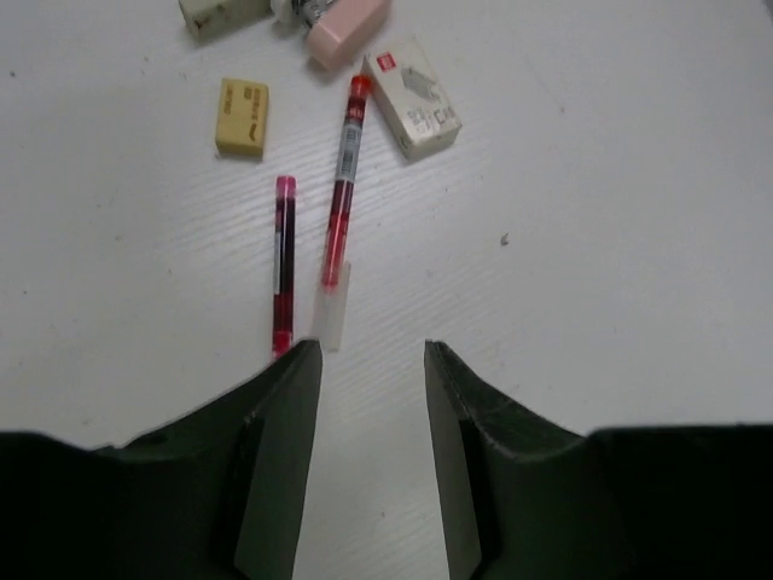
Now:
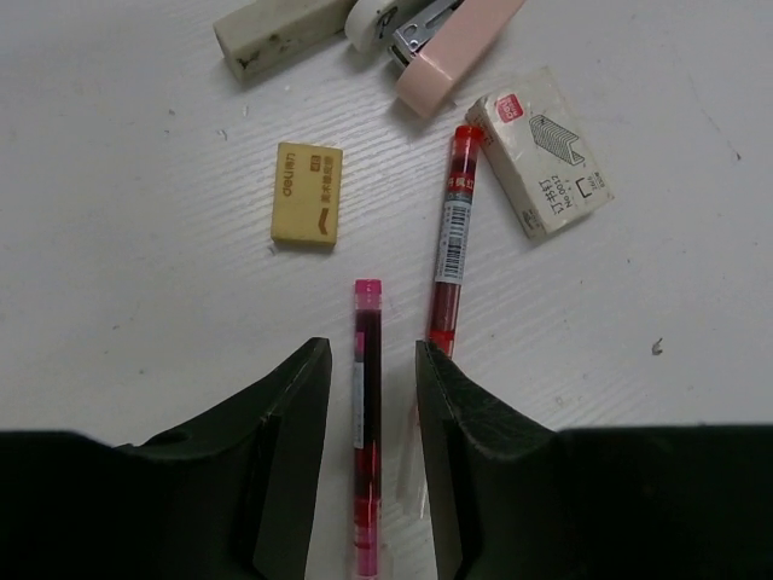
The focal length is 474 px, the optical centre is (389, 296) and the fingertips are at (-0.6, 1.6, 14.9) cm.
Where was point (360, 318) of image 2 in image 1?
[279, 203]
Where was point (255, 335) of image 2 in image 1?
[202, 215]
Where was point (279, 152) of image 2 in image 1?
[222, 84]
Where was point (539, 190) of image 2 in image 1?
[407, 117]
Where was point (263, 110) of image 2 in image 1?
[213, 62]
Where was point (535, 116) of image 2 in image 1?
[405, 68]
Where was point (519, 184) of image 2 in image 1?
[394, 113]
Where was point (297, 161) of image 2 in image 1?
[235, 90]
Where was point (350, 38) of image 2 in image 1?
[276, 13]
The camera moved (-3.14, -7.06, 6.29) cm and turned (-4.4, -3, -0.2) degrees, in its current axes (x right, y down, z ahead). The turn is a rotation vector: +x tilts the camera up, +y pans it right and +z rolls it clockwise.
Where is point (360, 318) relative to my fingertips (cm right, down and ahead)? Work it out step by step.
Same point in image 1: (279, 203)
Lens distortion: small
With the camera's turn undone = (279, 203) rotated by (4.4, 3, 0.2) degrees = (304, 165)
Disparity in y = 165 − 318 = -153 px
Pixels from centre = 165 − 296 = -131 px
Depth = (focal length × move down − pixels from centre × move ahead) / disparity = (474 × (-7.06) − (-131) × 6.29) / (-153) = (-3346.44 − (-823.99)) / (-153) = -2522.45 / (-153) = 16.5 cm
Right of the camera = (x − centre x) × depth / focal length = (360 − 389) × 16.5 / 474 = -1.0 cm
Down from the camera = (y − centre y) × depth / focal length = (318 − 296) × 16.5 / 474 = 0.8 cm
Offset = (right, down, depth) − fingertips = (-1.0, 0.8, 16.5) − (-0.6, 1.6, 14.9) = (-0.4, -0.8, 1.6) cm
Between the fingers? no
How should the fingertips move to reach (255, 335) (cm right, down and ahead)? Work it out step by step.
Same point in image 1: (202, 215)
Lens distortion: small
With the camera's turn undone = (202, 215) rotated by (4.4, 3, 0.2) degrees = (228, 178)
Disparity in y = 178 − 335 = -157 px
Pixels from centre = 178 − 296 = -118 px
Depth = (focal length × move down − pixels from centre × move ahead) / disparity = (474 × (-7.06) − (-118) × 6.29) / (-157) = (-3346.44 − (-742.22)) / (-157) = -2604.22 / (-157) = 16.6 cm
Right of the camera = (x − centre x) × depth / focal length = (255 − 389) × 16.6 / 474 = -4.7 cm
Down from the camera = (y − centre y) × depth / focal length = (335 − 296) × 16.6 / 474 = 1.4 cm
Offset = (right, down, depth) − fingertips = (-4.7, 1.4, 16.6) − (-0.6, 1.6, 14.9) = (-4.1, -0.2, 1.7) cm
Between the fingers? maybe
